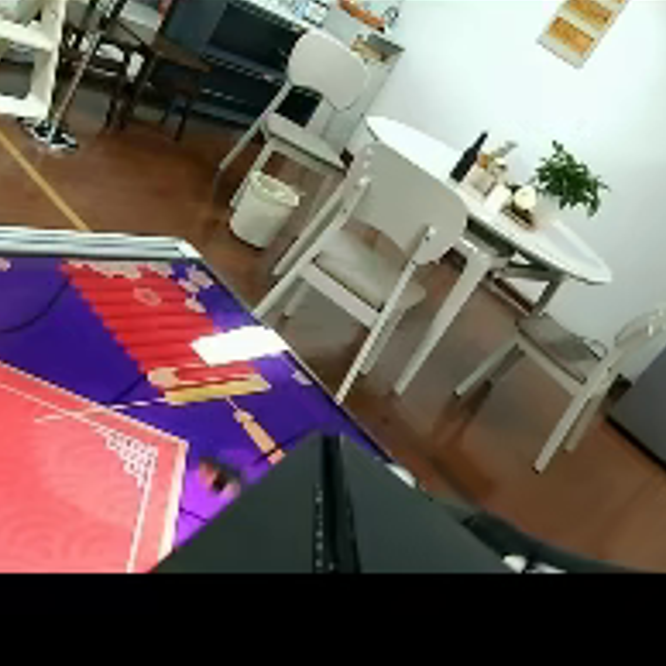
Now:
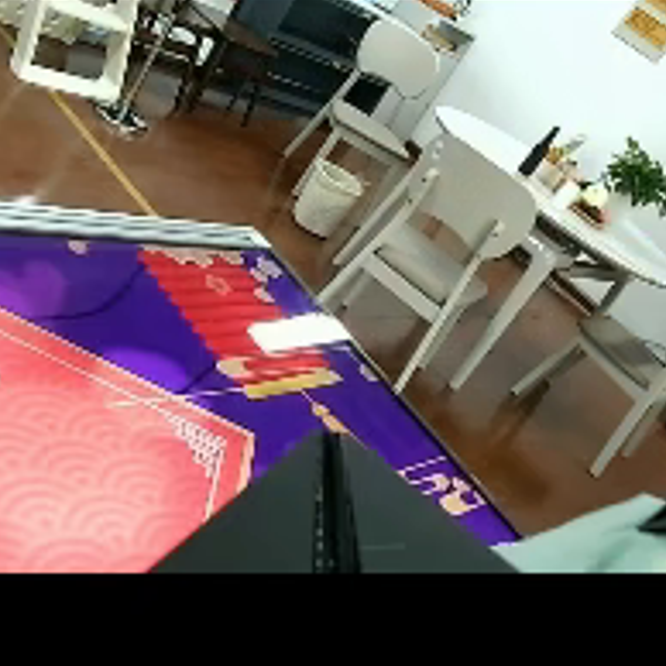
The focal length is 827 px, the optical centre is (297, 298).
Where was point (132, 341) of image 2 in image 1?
[58, 355]
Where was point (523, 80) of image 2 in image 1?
[452, 88]
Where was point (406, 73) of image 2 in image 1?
[337, 85]
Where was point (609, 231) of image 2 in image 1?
[540, 232]
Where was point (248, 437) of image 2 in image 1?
[180, 445]
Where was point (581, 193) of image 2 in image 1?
[512, 197]
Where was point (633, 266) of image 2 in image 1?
[566, 265]
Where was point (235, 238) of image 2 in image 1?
[162, 249]
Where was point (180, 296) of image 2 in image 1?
[107, 310]
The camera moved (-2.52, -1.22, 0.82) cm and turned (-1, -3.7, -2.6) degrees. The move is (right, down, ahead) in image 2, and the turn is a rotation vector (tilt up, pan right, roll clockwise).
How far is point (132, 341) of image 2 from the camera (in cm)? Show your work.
Match in image 1: (58, 355)
Lens distortion: small
Corrected for the turn = (58, 355) rotated by (1, 3.7, 2.6) degrees = (113, 330)
Shift in x = 113 − 132 = -19 px
Pixels from centre = 113 − 297 = -184 px
Depth = (focal length × move right − pixels from centre × move ahead) ÷ shift = (827 × (-2.52) − (-184) × 0.82) ÷ (-19) = (-2084.04 − (-150.88)) ÷ (-19) = -1933.16 ÷ (-19) = 101.7 cm
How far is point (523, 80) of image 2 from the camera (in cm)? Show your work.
Match in image 1: (452, 88)
Lens distortion: small
Corrected for the turn = (452, 88) rotated by (1, 3.7, 2.6) degrees = (519, 78)
Shift in x = 519 − 523 = -4 px, too small to triangulate
Estimated depth ≈ 530.3 cm
